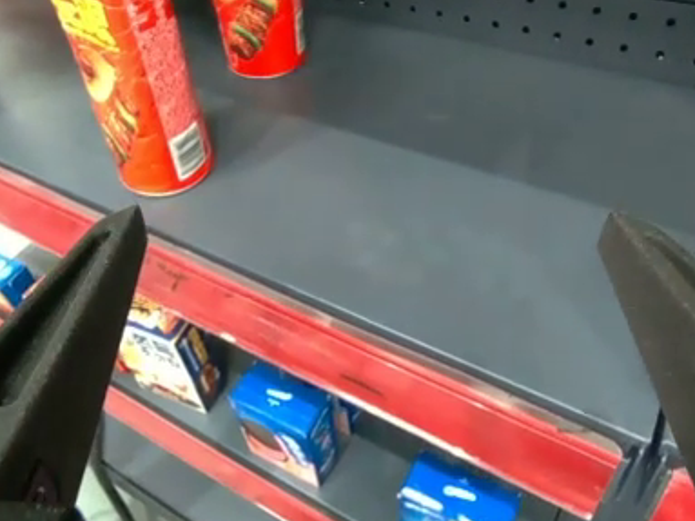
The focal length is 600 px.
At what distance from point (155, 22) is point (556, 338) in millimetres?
264

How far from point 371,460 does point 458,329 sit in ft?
1.272

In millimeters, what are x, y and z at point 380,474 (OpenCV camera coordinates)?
(35, 228, 637)

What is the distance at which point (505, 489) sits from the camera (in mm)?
517

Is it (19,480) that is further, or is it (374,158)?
(374,158)

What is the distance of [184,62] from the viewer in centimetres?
34.0

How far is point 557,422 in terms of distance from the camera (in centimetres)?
27.0

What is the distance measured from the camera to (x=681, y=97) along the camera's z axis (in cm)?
41.5

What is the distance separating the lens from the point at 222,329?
0.353 meters

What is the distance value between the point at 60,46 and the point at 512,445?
0.511 metres

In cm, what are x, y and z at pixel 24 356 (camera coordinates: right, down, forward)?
(-4.8, 1.4, 8.6)

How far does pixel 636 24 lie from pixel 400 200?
21.8cm

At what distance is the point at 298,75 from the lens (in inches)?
18.35

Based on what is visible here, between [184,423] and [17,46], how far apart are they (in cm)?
44.1

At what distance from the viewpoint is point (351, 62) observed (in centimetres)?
47.1

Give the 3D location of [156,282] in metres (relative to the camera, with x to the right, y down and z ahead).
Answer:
(-0.119, 0.013, 0.370)

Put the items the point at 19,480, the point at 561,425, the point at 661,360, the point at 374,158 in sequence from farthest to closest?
the point at 374,158 > the point at 561,425 > the point at 661,360 > the point at 19,480

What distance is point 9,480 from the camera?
70mm

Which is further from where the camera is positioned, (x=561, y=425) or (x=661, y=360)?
(x=561, y=425)

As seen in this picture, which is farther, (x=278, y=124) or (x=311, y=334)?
(x=278, y=124)

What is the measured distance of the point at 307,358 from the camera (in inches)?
12.87

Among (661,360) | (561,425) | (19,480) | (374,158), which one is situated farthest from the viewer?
(374,158)

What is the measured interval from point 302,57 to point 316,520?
1.530 ft
